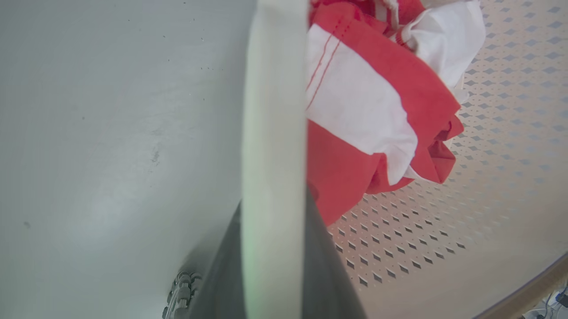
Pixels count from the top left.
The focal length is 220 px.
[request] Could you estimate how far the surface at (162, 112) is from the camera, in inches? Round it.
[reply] Its depth is about 12 inches.
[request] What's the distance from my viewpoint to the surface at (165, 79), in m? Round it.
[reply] Close to 0.30 meters.
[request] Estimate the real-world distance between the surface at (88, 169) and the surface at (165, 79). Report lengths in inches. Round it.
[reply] Approximately 7 inches.
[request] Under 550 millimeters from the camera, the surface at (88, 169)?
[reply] Yep.
